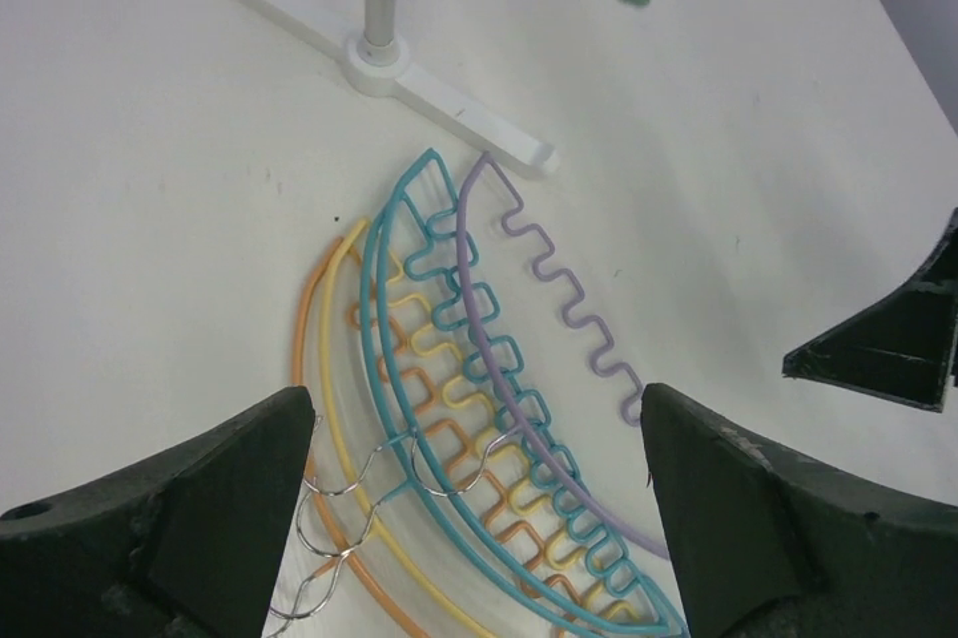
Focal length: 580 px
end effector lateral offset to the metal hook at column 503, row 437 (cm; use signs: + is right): 2
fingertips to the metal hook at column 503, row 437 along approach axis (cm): 13
